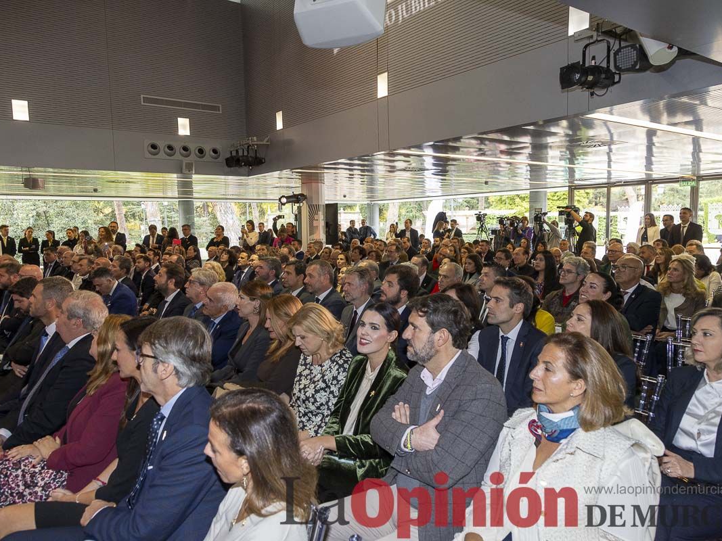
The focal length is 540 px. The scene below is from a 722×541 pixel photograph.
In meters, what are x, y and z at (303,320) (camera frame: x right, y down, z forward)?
(-0.32, 0.28, 2.95)

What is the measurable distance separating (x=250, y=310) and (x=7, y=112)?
9.55 metres

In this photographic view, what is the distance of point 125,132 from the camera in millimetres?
11779

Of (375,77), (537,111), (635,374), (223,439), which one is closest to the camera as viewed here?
(223,439)

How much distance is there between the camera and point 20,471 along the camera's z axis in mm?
2556

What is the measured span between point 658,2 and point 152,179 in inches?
474

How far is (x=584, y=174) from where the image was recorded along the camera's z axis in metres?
13.3

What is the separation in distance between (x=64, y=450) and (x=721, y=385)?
2968 mm

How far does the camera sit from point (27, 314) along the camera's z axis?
4.89 metres

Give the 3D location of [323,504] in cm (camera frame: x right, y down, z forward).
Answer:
(-16, 101, 233)

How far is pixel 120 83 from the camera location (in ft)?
39.0

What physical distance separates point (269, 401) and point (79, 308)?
77.4 inches

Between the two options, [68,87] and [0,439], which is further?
[68,87]

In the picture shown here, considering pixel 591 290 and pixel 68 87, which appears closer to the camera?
pixel 591 290

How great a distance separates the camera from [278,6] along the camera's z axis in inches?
492

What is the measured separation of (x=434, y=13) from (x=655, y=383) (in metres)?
7.25

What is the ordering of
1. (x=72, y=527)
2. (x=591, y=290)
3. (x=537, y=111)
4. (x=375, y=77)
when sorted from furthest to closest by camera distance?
1. (x=375, y=77)
2. (x=537, y=111)
3. (x=591, y=290)
4. (x=72, y=527)

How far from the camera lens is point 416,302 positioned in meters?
2.35

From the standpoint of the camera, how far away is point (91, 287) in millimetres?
7080

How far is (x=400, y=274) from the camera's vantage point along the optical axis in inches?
176

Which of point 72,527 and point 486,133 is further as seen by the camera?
point 486,133

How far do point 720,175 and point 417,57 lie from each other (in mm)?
8713

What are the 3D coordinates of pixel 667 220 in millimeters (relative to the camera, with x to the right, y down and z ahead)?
(5451, -885, 9666)
